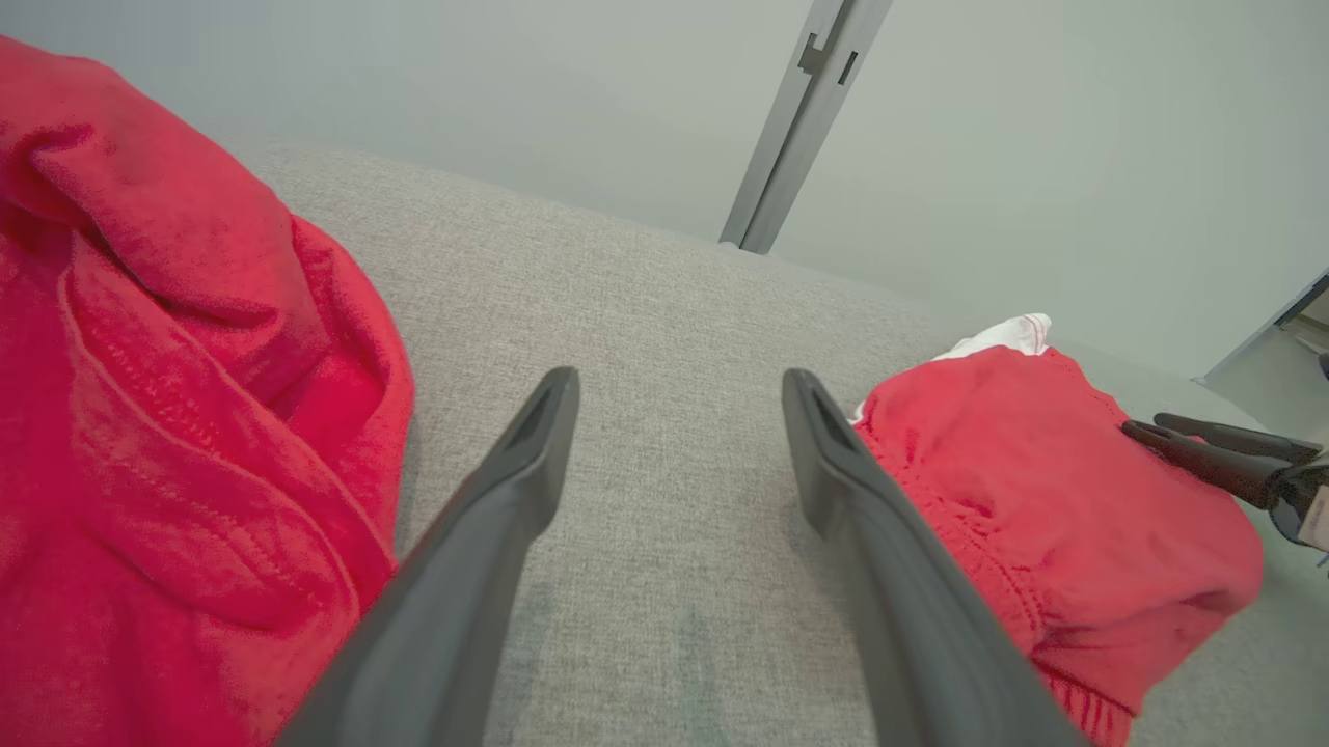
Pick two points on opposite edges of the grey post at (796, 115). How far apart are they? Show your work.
Real size ≈ 7.7 cm
Opposite edges: (772, 104), (828, 131)
Apparent size = √((828 − 772)² + (131 − 104)²) = 62 px
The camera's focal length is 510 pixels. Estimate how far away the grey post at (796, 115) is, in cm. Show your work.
Distance from the camera = focal length × real size ÷ apparent size = 510 × 7.7 ÷ 62 = 63.3 cm
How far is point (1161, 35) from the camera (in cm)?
55.2
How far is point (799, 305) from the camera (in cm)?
32.9
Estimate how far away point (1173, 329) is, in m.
0.84
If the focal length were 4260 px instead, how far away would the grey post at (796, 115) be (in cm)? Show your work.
Distance from the camera = focal length × real size ÷ apparent size = 4260 × 7.7 ÷ 62 = 529.1 cm
